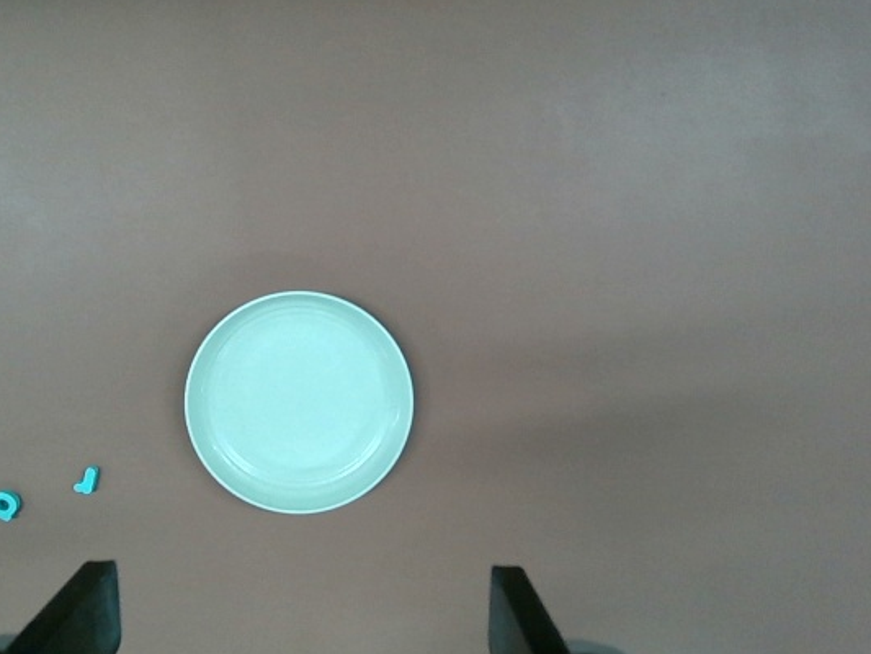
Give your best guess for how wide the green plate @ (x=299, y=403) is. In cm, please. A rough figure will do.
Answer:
20
